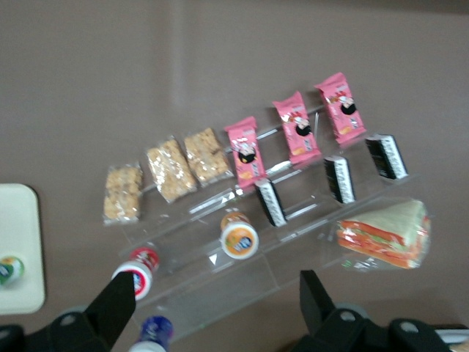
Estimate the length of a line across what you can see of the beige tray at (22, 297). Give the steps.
True span ~ 27.0 cm
Edges: (22, 185), (22, 313)
Span in pixels = 313 - 185 = 128 px
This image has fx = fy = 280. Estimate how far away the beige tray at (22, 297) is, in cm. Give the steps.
Depth = focal length * true span / span in pixels = 280 * 27.0 / 128 = 59.1 cm
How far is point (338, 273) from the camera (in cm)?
62.4
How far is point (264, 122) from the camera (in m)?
0.579
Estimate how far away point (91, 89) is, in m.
0.552
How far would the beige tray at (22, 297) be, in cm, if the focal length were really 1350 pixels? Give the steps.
Depth = focal length * true span / span in pixels = 1350 * 27.0 / 128 = 284.8 cm
